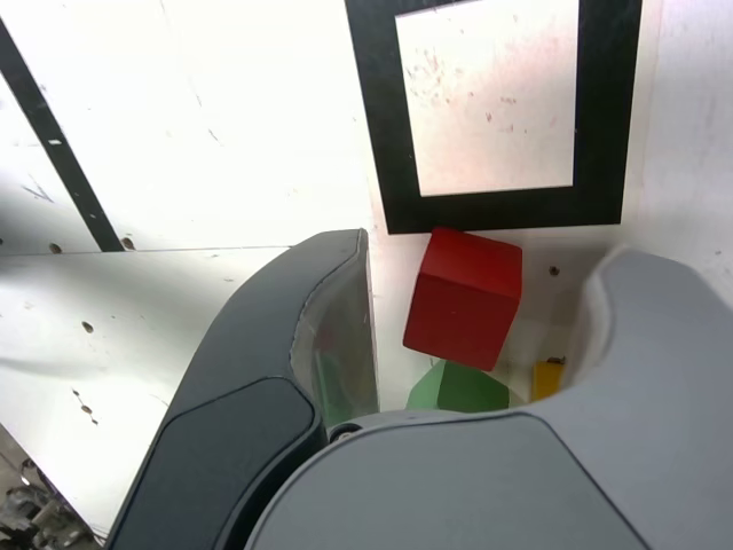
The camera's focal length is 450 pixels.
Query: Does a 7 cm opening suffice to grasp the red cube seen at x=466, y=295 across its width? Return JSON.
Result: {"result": true}
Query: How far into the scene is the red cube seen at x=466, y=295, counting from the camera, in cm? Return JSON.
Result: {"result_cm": 16.9}
